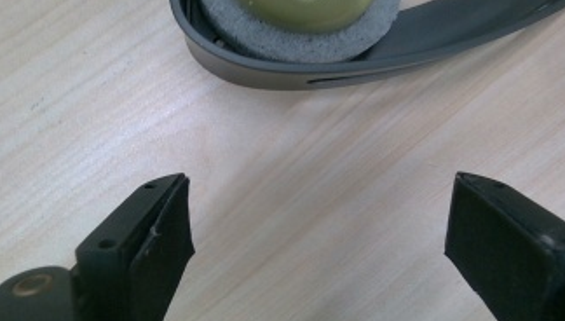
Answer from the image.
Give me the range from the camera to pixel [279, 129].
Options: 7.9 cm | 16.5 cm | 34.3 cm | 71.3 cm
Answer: 16.5 cm
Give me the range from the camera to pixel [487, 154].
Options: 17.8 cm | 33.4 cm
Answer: 17.8 cm
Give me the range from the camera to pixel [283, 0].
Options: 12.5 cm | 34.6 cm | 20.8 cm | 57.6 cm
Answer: 12.5 cm
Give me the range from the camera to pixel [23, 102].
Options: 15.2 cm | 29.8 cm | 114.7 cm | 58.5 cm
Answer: 15.2 cm
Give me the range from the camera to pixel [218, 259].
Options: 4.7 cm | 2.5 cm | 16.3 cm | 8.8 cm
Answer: 16.3 cm
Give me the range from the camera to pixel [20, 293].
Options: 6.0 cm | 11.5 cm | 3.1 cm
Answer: 6.0 cm
